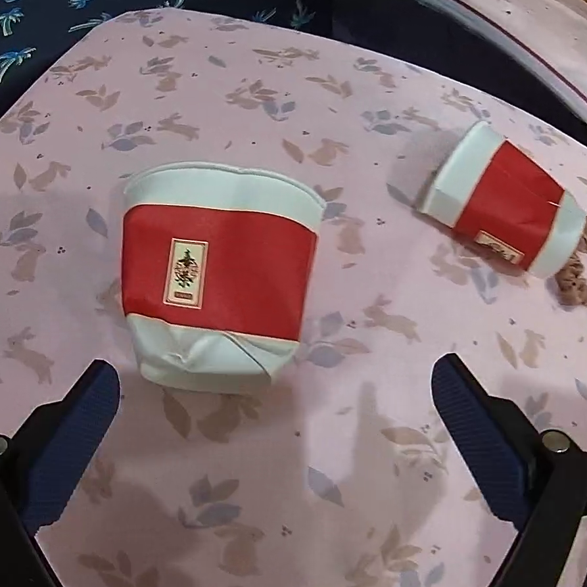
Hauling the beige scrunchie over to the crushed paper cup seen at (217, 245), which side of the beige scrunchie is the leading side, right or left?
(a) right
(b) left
b
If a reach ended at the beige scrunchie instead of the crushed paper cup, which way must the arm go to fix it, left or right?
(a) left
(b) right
a
